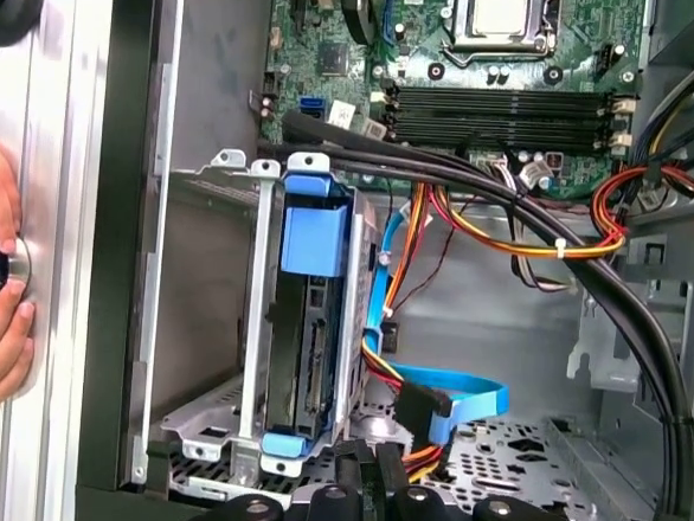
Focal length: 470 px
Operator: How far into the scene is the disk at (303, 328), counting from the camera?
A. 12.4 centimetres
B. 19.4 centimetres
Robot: B.
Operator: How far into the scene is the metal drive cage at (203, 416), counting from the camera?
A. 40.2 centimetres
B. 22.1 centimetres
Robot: B.
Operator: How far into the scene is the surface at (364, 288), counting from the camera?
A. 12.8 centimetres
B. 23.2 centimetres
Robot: B.
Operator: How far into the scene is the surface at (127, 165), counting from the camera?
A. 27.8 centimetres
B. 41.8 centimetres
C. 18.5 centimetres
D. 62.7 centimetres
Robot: C.
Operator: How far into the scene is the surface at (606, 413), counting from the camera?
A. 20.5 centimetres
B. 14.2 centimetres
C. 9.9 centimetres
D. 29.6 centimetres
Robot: D.
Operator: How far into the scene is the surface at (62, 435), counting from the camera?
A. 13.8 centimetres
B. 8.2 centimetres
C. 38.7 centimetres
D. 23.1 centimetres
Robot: C.
